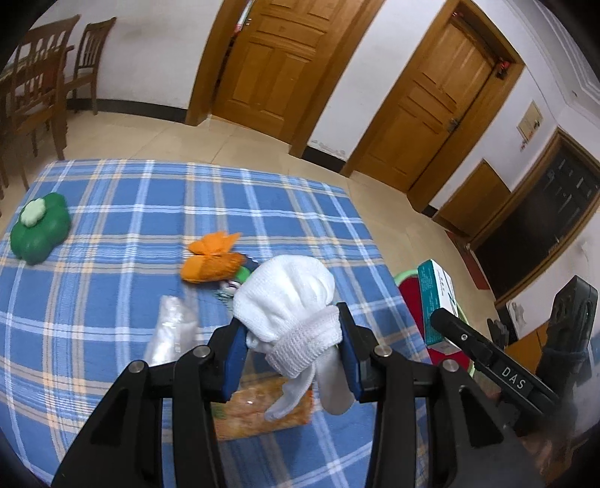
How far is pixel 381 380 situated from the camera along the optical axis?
0.064 meters

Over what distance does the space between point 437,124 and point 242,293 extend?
93.08 inches

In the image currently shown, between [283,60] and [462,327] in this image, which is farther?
[283,60]

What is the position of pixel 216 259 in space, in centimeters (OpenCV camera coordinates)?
(-6.8, 0.9, 18.5)

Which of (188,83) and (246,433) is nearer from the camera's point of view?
(246,433)

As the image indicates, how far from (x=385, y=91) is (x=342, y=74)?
1.111ft

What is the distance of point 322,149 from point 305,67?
70.2 cm

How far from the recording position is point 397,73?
3.866 feet

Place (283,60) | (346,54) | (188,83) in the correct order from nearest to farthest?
(346,54), (188,83), (283,60)

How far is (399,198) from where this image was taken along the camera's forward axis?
2.090m

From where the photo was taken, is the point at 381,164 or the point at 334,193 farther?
the point at 381,164

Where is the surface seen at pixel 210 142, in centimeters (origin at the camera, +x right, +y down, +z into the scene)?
(-61.4, -74.6, 143.1)

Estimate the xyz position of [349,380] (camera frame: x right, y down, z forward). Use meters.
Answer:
(0.019, 0.050, 0.075)

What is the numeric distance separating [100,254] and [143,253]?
0.165 feet

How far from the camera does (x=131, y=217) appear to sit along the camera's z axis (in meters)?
0.213

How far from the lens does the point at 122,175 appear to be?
9.54 inches

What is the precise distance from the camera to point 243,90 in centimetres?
156.5

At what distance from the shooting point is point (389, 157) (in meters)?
1.963

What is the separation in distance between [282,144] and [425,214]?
5.296 feet

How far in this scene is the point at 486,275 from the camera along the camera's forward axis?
2.059m

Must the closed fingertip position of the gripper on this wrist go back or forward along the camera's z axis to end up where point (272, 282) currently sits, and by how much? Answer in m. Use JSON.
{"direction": "back", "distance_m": 0.022}

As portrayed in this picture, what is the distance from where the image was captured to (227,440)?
114mm

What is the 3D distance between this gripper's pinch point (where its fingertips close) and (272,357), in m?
0.039

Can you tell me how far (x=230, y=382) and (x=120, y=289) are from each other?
0.550 feet

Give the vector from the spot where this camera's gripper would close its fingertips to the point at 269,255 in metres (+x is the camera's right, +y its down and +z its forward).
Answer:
(-0.032, -0.027, 0.131)

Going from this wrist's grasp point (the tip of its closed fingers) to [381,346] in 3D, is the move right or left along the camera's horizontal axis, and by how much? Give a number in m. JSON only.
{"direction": "right", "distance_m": 0.032}

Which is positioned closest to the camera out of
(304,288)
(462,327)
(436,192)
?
(304,288)
